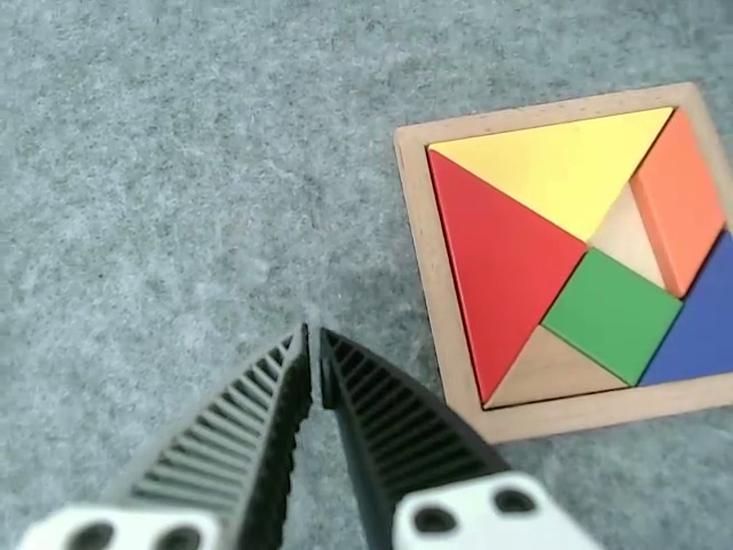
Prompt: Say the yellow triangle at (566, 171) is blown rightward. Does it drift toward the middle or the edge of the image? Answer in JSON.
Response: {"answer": "the edge"}

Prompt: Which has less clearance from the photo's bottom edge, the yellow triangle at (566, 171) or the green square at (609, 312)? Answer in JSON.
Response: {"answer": "the green square"}

